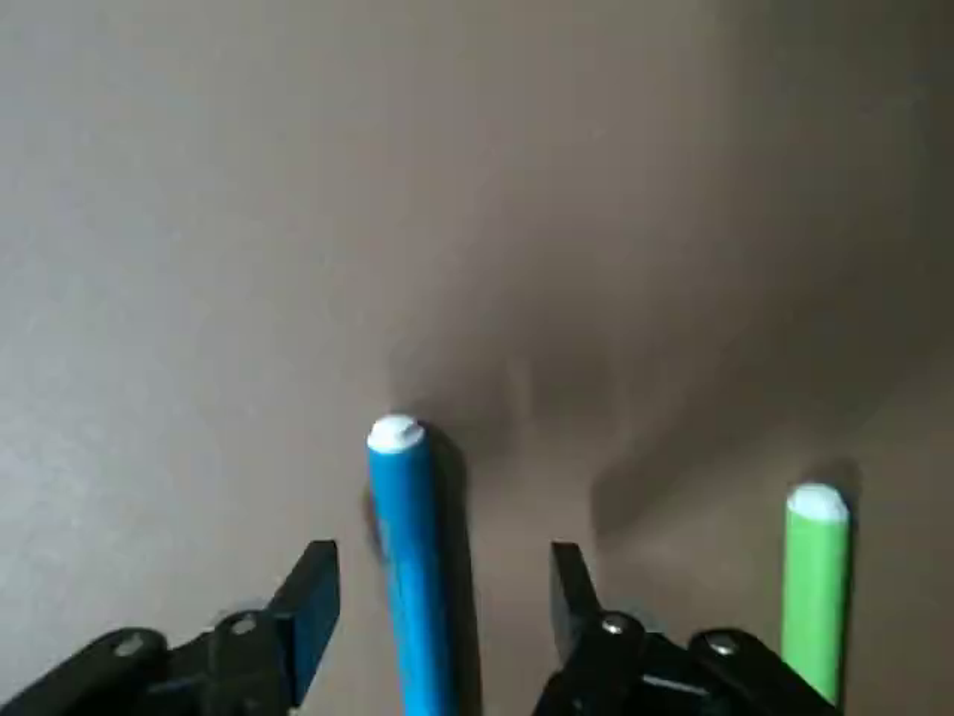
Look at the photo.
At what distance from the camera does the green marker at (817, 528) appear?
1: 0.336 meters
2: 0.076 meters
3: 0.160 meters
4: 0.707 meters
3
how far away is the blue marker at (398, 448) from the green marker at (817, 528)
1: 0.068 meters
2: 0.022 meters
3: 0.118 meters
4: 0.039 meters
3
